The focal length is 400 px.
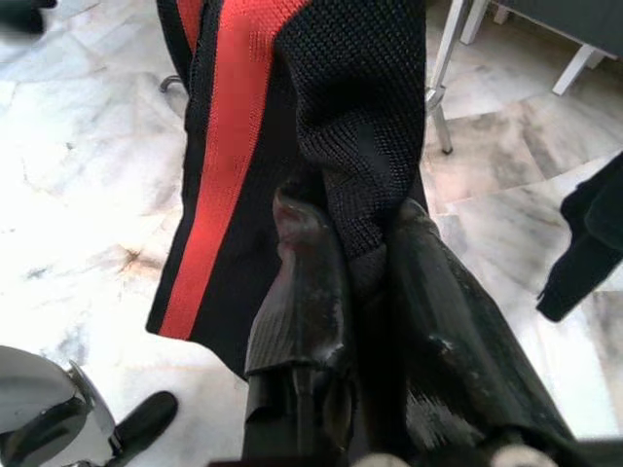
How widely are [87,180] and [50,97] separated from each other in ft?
1.302

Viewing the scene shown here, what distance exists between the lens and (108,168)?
108.9cm

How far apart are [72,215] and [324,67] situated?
112.1 cm

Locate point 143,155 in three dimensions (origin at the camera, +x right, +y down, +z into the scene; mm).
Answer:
(-480, -207, 1119)

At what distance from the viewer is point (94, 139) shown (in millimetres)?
1146

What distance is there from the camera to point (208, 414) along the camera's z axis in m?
0.754

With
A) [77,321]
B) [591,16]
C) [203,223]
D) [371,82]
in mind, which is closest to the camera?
[371,82]

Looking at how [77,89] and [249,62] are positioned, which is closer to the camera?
[249,62]

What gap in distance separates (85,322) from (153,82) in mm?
817

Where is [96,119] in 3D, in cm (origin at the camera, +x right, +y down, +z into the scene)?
(-65.4, -33.0, 119.1)

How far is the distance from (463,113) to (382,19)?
4.341 feet

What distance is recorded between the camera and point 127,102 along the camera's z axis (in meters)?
1.235

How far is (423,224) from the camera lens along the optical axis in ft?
0.230

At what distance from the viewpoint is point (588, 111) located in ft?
4.208

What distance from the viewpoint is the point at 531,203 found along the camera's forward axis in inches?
41.54

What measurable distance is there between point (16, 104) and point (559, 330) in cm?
162.0

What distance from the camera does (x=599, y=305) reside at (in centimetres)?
90.3

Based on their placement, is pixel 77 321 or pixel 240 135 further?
pixel 77 321

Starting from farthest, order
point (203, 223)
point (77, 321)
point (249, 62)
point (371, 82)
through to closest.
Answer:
point (77, 321) > point (203, 223) > point (249, 62) > point (371, 82)

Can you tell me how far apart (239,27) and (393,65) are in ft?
0.127

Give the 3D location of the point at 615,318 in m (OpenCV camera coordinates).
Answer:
(0.685, 0.205, 0.885)

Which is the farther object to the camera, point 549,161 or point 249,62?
point 549,161

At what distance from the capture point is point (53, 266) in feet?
3.027
